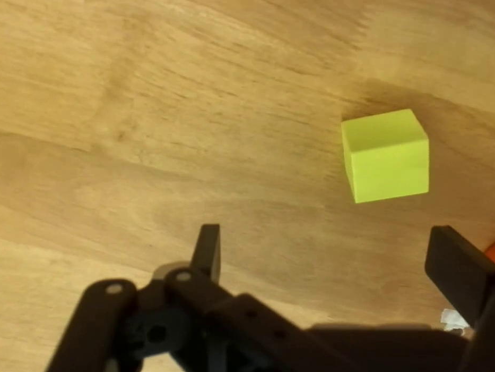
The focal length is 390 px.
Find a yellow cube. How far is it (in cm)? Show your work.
Pixel: (386, 146)
Opposite edges: (380, 114), (393, 197)
Size in the image = sqrt((393 - 380)**2 + (197 - 114)**2) = 84 px
Real size ~ 4.0 cm
Distance = focal length * real size / size in the image = 390 * 4.0 / 84 = 18.6 cm
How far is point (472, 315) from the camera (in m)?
0.129
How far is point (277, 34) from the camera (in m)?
0.176
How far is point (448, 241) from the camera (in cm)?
14.4
